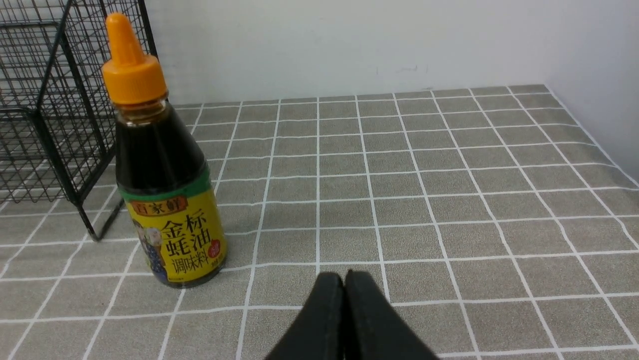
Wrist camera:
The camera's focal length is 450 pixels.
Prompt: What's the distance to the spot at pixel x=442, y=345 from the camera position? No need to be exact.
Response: 279mm

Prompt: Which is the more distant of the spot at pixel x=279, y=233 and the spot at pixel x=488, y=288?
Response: the spot at pixel x=279, y=233

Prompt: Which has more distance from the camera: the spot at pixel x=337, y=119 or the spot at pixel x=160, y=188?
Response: the spot at pixel x=337, y=119

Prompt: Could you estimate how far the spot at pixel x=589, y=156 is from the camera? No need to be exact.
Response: 439mm

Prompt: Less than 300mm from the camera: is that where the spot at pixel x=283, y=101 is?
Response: no

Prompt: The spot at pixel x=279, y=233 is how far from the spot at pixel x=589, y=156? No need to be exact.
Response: 307mm

